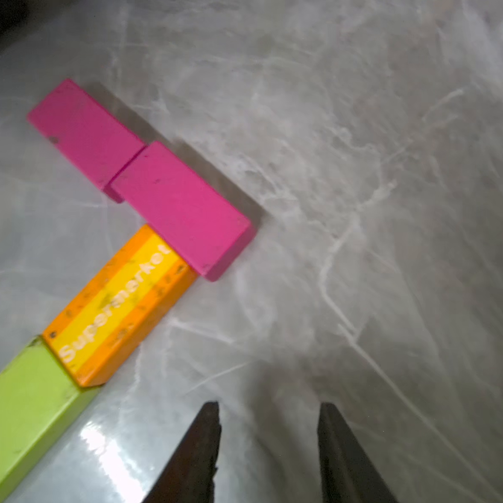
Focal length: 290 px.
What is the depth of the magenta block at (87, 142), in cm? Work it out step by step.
Actual size: about 2.8 cm
Opposite edges: (71, 162), (111, 115)
Size in the image = sqrt((111 - 71)^2 + (162 - 115)^2) = 62 px
Distance from the camera = focal length * actual size / size in the image = 290 * 2.8 / 62 = 13.1 cm
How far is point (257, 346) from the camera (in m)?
0.120
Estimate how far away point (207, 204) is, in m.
0.122
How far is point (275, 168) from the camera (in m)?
0.140
